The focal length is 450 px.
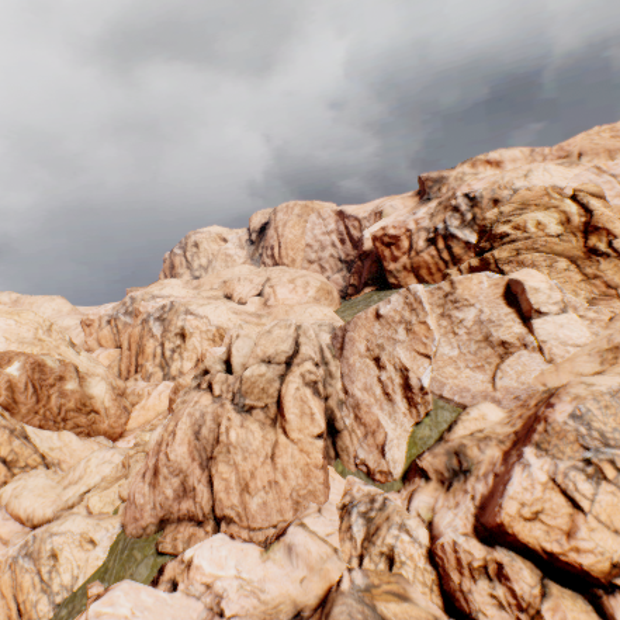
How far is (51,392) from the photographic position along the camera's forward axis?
140 feet

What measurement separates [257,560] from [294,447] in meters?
4.61

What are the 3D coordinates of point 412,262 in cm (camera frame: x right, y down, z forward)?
(1688, -836, 7831)

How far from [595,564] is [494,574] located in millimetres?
2575

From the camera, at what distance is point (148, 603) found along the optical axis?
15.9 metres

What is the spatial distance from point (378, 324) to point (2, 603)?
24.4 m

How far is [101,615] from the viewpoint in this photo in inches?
582

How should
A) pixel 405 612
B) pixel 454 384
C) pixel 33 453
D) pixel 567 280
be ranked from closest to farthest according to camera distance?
pixel 405 612
pixel 454 384
pixel 567 280
pixel 33 453

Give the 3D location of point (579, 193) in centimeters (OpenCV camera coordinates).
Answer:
(1359, -607, 2434)

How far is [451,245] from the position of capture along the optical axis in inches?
2852

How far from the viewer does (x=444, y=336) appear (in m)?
23.4

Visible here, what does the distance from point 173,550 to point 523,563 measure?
1454 centimetres

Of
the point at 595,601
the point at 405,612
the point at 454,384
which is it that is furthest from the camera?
the point at 454,384

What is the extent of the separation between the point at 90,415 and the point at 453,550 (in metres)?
42.0

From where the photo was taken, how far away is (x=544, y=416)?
15.9m

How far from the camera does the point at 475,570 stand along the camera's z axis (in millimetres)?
14636

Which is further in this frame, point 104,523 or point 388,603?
point 104,523

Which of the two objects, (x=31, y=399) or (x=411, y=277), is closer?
(x=31, y=399)

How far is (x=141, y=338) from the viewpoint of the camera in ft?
235

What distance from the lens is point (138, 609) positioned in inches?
610

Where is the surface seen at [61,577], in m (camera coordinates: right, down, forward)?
(-12.84, 13.63, 22.98)

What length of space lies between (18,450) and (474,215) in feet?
220

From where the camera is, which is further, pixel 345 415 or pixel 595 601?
pixel 345 415
